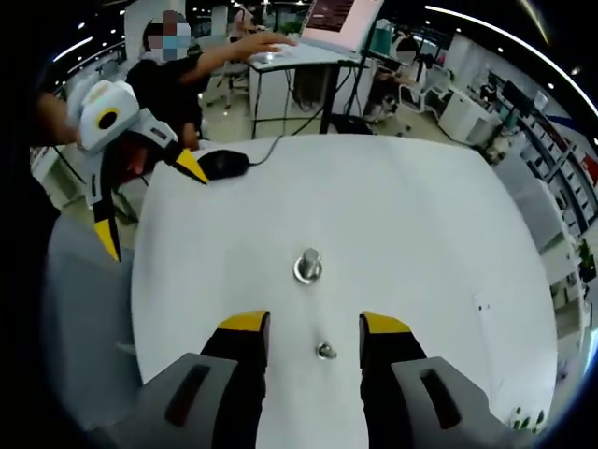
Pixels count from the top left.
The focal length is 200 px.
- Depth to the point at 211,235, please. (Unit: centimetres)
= 28.4
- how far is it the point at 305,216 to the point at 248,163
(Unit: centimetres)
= 15.7
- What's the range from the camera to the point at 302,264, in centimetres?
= 23.8
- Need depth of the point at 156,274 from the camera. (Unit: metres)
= 0.239
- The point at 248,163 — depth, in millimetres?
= 354
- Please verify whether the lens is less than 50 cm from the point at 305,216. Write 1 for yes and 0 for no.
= 1
